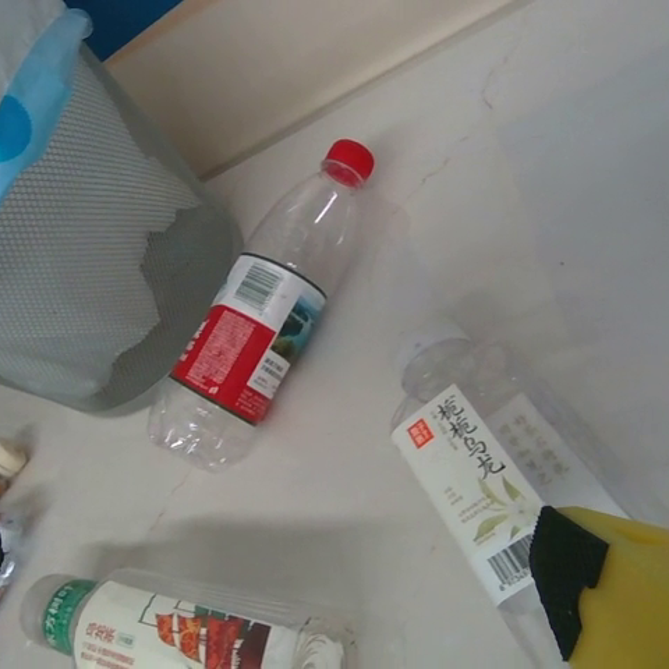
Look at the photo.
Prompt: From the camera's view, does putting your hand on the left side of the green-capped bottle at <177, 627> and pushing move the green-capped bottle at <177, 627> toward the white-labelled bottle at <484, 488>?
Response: Yes

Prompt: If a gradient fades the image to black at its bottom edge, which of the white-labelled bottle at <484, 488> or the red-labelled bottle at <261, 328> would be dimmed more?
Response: The white-labelled bottle

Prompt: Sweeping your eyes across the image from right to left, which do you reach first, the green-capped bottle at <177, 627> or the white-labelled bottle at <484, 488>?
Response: The white-labelled bottle

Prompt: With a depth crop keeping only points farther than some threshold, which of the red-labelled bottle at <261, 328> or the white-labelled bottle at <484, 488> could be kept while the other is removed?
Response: The red-labelled bottle

